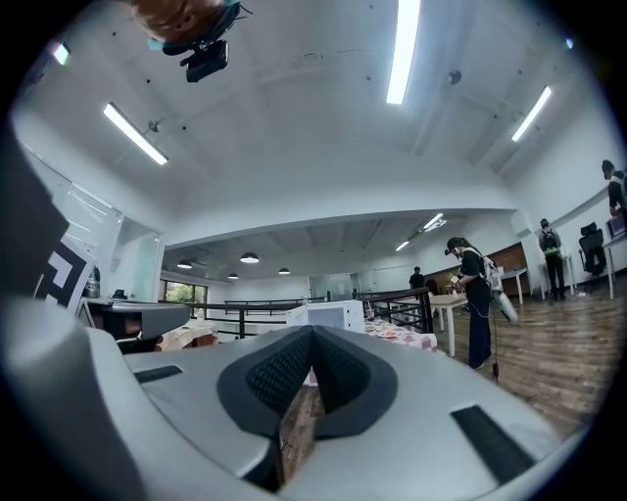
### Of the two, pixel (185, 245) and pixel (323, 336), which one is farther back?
Pixel (185, 245).

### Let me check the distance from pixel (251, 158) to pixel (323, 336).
9.8 ft.

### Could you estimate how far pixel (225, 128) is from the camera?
5.5 ft.

